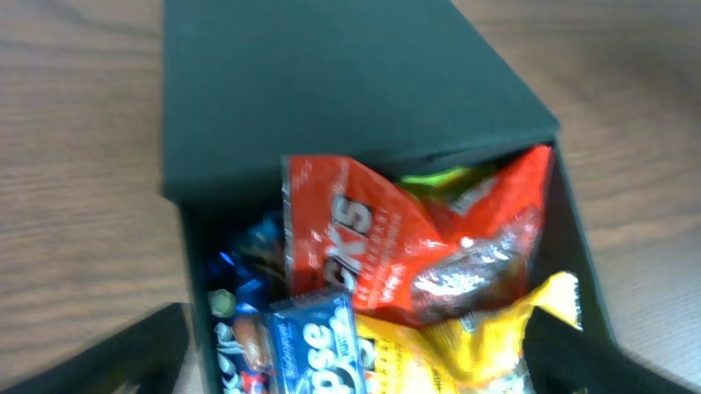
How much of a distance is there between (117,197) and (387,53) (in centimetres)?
18.3

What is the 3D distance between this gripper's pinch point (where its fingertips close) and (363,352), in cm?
7.1

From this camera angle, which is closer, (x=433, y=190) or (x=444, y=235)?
(x=444, y=235)

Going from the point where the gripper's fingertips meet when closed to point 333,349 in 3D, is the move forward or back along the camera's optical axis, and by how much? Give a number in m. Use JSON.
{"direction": "forward", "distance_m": 0.045}

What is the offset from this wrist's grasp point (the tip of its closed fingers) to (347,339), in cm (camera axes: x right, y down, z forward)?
(-0.1, 2.3, 4.7)

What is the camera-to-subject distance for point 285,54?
0.202 m

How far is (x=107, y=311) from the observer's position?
0.655 ft

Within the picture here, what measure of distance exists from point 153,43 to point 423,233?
213 millimetres

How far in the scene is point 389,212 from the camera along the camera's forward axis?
0.159 m

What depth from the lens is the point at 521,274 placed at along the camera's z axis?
0.203m

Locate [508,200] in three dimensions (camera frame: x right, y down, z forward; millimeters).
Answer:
(81, 2, 185)

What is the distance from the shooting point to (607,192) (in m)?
0.291

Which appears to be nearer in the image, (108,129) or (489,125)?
(489,125)

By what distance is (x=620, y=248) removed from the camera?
0.284 metres

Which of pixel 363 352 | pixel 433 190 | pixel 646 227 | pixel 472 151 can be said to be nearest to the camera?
pixel 363 352

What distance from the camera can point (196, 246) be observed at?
152 millimetres

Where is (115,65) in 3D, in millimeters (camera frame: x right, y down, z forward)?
(-151, -84, 224)

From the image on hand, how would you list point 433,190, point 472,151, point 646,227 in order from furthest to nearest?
point 646,227
point 433,190
point 472,151

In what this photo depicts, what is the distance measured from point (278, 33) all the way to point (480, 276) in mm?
184

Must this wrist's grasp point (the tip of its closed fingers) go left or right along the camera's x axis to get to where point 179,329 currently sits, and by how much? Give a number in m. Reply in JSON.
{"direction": "left", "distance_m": 0.042}

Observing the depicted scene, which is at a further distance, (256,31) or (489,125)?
(256,31)

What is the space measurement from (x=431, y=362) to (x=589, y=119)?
258mm

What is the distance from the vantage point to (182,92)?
17.3cm

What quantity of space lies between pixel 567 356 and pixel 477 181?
0.464 ft

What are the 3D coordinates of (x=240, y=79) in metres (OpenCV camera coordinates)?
(-0.059, -0.062, 0.185)

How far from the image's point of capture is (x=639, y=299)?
0.279m

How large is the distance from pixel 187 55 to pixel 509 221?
195 mm
